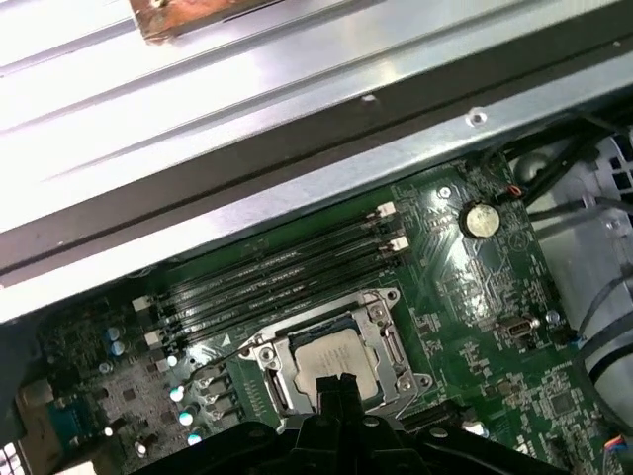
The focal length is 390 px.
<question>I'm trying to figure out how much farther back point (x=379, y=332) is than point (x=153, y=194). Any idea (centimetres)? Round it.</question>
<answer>15</answer>
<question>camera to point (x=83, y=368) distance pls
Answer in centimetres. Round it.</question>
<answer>23</answer>
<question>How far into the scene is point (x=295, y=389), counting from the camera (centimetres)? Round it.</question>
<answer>23</answer>
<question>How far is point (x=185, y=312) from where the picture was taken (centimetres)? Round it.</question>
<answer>23</answer>
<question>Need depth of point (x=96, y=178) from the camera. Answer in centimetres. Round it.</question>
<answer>26</answer>
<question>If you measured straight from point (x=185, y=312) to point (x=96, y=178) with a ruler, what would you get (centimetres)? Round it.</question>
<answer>11</answer>
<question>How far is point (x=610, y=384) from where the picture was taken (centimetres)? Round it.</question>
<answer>25</answer>
